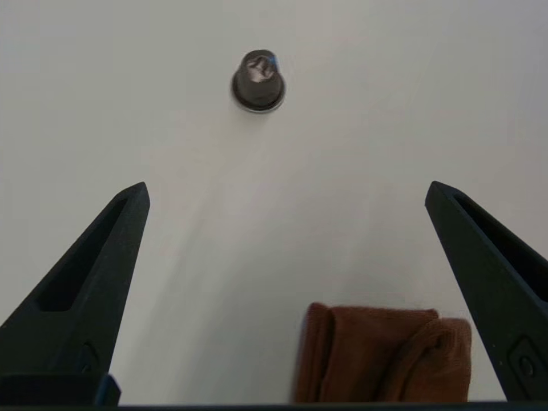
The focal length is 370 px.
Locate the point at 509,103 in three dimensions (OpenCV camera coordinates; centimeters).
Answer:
(16.6, -7.2, 26.3)

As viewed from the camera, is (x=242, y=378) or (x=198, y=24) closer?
(x=242, y=378)

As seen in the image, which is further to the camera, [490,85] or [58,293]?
[490,85]

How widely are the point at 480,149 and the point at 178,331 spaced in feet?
0.756

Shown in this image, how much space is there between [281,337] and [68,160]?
0.561ft

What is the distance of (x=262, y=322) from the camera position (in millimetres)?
218

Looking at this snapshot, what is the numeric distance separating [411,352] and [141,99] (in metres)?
0.217

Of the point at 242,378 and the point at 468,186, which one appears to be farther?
the point at 468,186

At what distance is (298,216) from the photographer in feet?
0.764

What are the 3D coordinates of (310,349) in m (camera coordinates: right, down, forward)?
(0.019, 0.075, 0.191)

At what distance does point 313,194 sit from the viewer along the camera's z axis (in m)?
0.237

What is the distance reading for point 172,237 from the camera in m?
0.224

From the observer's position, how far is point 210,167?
23.4 cm

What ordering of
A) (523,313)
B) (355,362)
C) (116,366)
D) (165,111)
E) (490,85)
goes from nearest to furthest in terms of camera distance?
1. (523,313)
2. (355,362)
3. (116,366)
4. (165,111)
5. (490,85)

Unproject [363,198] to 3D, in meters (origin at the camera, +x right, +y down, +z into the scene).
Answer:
(0.057, -0.004, 0.239)

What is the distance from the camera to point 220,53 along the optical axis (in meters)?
0.251

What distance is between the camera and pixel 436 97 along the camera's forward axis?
0.848 feet

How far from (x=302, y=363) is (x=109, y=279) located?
13.8 centimetres

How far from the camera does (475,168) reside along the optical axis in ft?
0.823

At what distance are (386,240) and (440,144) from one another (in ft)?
0.256

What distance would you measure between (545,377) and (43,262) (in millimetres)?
237

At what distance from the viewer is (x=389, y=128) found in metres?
0.251

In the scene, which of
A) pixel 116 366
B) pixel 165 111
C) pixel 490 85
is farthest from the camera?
pixel 490 85
